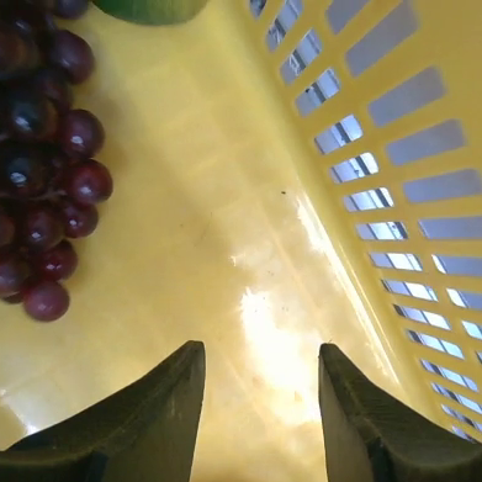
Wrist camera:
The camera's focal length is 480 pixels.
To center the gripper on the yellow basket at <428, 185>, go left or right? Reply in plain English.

Right, as far as I can tell.

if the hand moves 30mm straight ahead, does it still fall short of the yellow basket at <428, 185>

Yes

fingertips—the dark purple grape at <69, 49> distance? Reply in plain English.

That's about 138mm.

